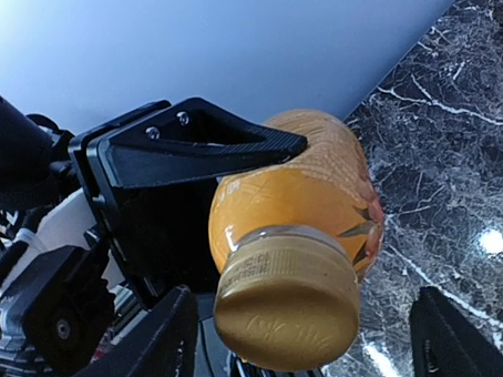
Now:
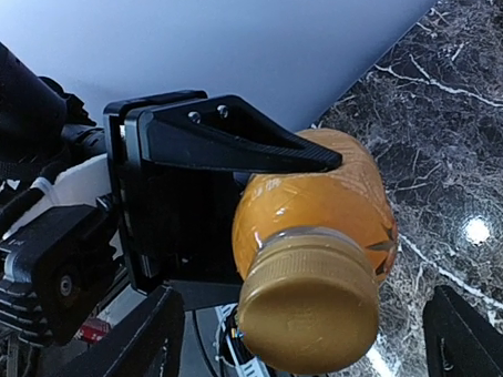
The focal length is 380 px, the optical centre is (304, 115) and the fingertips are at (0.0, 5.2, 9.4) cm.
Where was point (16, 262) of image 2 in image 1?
[8, 318]
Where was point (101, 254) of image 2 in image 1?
[91, 291]
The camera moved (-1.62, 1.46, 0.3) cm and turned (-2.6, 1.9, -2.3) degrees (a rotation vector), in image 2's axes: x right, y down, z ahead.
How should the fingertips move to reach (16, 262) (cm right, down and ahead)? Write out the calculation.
In image 1: (8, 318)
Lens distortion: too large to triangulate
Depth ~ 8.4 cm
Right of the camera ~ -8.5 cm
Down from the camera ~ 4.4 cm
From the fingertips = (right, down, depth) - fingertips = (-8.5, 4.4, 8.4) - (0.0, 5.2, 9.4) = (-8.5, -0.8, -1.0) cm
Between the fingers? no
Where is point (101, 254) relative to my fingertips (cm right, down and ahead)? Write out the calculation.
In image 1: (91, 291)
Lens distortion: too large to triangulate
Depth ~ 12.1 cm
Right of the camera ~ -7.5 cm
Down from the camera ~ 5.2 cm
From the fingertips = (right, down, depth) - fingertips = (-7.5, 5.2, 12.1) - (0.0, 5.2, 9.4) = (-7.5, 0.0, 2.7) cm
Between the fingers? no
